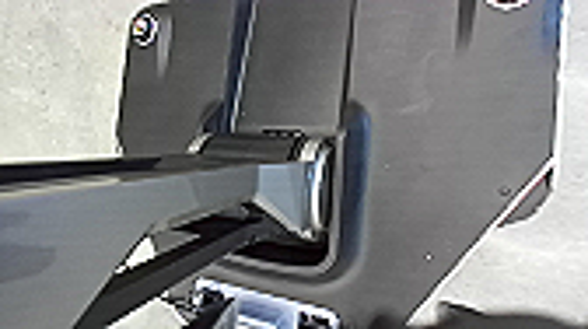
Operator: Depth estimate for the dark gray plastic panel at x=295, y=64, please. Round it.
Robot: It's 48 cm away.
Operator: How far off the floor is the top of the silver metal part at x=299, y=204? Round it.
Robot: Its top is 43 cm up.
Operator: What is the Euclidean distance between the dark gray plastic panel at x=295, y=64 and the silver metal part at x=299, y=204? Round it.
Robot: Just about 25 cm.
